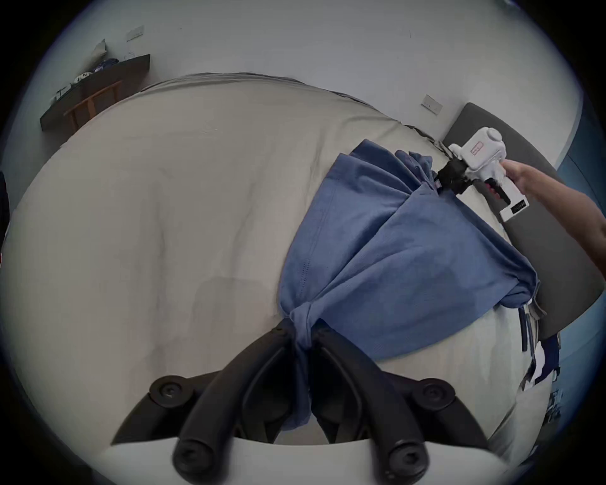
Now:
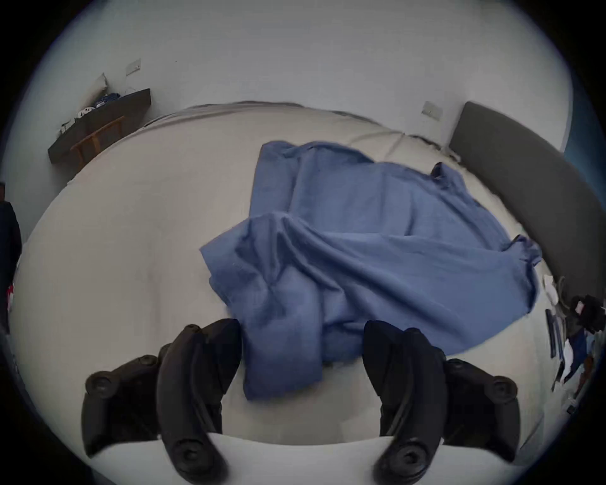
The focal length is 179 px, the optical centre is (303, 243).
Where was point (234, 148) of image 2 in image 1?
[237, 113]
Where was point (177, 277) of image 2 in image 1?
[185, 213]
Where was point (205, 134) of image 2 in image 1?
[208, 99]
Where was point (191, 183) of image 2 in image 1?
[197, 139]
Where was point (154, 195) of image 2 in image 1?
[159, 147]
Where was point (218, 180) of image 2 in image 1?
[223, 137]
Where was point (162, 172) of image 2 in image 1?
[166, 129]
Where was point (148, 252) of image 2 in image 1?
[155, 193]
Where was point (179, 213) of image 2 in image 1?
[186, 162]
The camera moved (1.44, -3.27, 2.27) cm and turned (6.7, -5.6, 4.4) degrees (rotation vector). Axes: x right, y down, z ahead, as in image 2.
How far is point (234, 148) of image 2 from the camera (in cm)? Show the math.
Same point in image 1: (237, 113)
Lens distortion: too large to triangulate
Depth by eye ≈ 31.6 cm
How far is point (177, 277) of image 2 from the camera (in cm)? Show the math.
Same point in image 1: (185, 213)
Lens distortion: too large to triangulate
Depth by eye ≈ 13.0 cm
